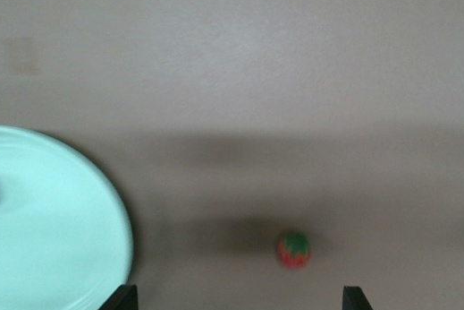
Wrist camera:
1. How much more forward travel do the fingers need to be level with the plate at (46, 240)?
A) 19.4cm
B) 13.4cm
B)
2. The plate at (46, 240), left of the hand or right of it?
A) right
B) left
B)
